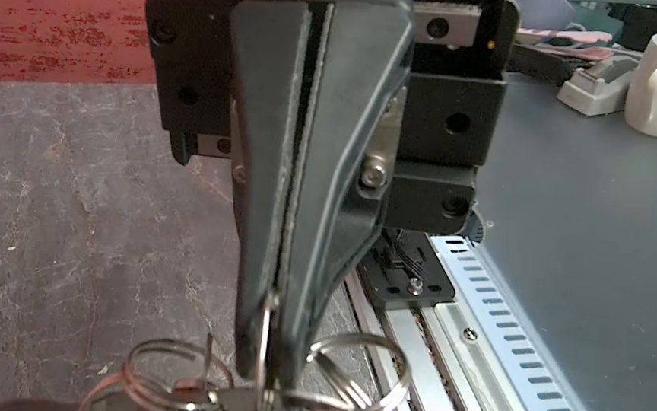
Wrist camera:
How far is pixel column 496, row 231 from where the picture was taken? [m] 0.525 meters.
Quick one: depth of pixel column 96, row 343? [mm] 351 millimeters.
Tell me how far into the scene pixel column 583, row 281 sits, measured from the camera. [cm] 49.7 centimeters.
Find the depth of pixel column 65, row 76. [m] 0.647 meters.
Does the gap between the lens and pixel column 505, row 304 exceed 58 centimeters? Nope.
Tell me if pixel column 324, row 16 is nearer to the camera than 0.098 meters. Nope.
